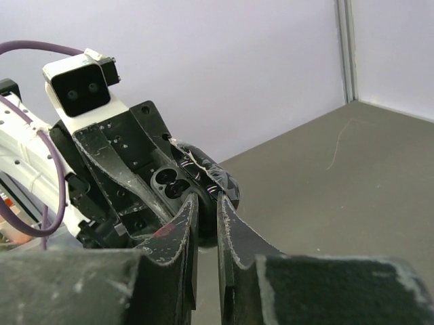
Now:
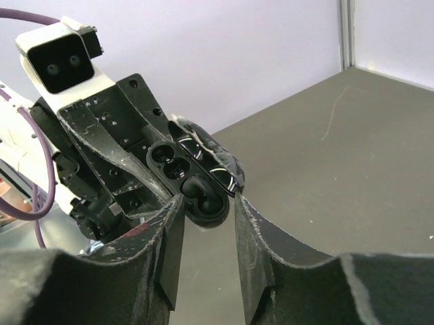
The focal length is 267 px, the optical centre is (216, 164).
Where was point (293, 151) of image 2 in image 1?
[299, 180]
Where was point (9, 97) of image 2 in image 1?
[31, 121]
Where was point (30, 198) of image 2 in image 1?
[38, 222]
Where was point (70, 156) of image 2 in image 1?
[82, 176]
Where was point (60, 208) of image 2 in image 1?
[67, 232]
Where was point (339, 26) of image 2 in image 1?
[341, 63]
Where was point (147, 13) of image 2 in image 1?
[161, 50]
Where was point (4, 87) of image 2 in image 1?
[27, 112]
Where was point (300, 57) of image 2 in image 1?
[305, 91]
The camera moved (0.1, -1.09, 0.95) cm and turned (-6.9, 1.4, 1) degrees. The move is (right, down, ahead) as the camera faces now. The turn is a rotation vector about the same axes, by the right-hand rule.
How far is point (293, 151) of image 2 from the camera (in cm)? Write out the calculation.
Match in image 1: (299, 180)
Lens distortion: small
Corrected for the turn = (299, 180) rotated by (6.9, -1.4, -1) degrees = (292, 146)
Shift in y = 146 - 151 = -5 px, too small to triangulate
Depth by eye ≈ 59.6 cm
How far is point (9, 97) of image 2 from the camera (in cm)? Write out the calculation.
Match in image 1: (31, 121)
Lens distortion: small
Corrected for the turn = (31, 121) rotated by (6.9, -1.4, -1) degrees = (15, 90)
Shift in y = 90 - 97 = -7 px, too small to triangulate
Depth by eye ≈ 34.8 cm
